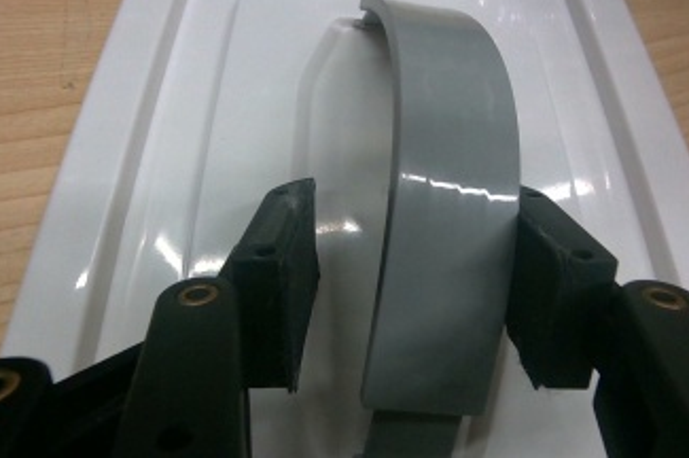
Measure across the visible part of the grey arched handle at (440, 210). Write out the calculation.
Physical span: about 8.3 cm
Opposite edges: (439, 9), (441, 412)
Span in pixels = sqrt((441 - 439)^2 + (412 - 9)^2) = 403 px
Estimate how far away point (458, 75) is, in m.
0.089
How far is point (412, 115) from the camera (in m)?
0.084
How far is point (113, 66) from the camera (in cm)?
14.7
